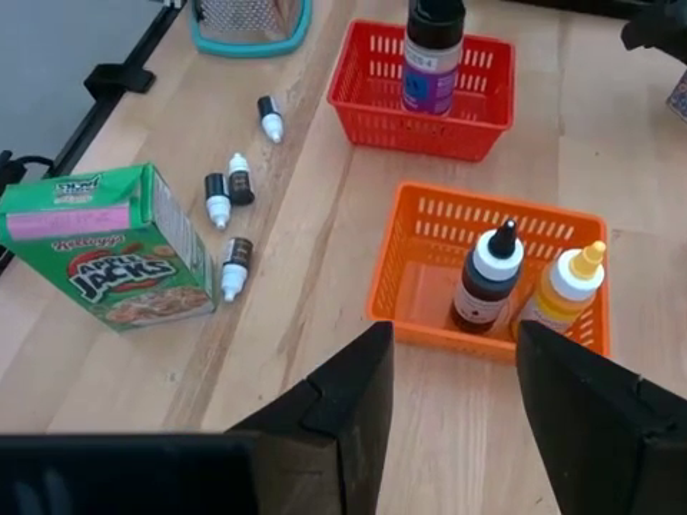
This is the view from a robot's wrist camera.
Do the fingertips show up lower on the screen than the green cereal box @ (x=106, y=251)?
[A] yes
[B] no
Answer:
[A]
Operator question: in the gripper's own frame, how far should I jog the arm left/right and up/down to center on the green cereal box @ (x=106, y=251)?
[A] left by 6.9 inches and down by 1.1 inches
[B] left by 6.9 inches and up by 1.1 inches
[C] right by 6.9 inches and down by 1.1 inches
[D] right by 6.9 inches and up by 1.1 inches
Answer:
[A]
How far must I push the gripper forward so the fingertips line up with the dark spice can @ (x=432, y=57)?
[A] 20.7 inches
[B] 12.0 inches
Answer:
[B]
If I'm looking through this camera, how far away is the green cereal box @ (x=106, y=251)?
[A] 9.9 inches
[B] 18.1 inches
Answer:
[A]
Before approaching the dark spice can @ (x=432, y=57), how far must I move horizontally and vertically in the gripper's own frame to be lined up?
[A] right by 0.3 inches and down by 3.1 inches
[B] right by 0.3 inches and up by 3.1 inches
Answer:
[B]
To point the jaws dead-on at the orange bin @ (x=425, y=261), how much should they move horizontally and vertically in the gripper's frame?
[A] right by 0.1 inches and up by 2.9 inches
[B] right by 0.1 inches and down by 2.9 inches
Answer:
[B]
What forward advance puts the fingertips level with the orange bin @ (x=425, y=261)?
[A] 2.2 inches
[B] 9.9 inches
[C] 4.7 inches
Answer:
[B]
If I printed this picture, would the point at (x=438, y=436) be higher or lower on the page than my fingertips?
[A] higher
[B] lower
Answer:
[B]
